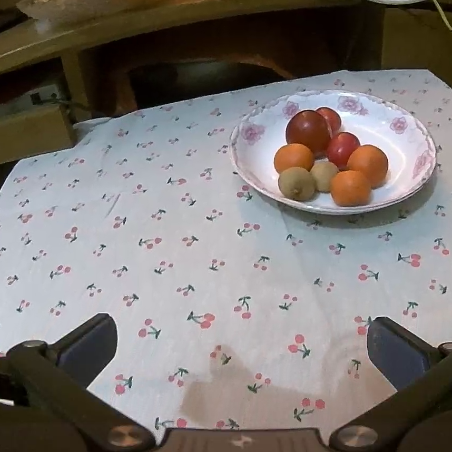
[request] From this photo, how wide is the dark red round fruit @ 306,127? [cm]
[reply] ~4.0 cm
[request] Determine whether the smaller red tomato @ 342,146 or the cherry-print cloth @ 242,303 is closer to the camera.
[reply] the cherry-print cloth
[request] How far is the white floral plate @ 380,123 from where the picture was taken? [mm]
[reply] ~367 mm
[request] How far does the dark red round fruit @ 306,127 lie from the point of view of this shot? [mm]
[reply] ~332 mm
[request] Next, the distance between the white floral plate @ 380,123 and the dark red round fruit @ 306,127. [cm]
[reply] ~9.1 cm
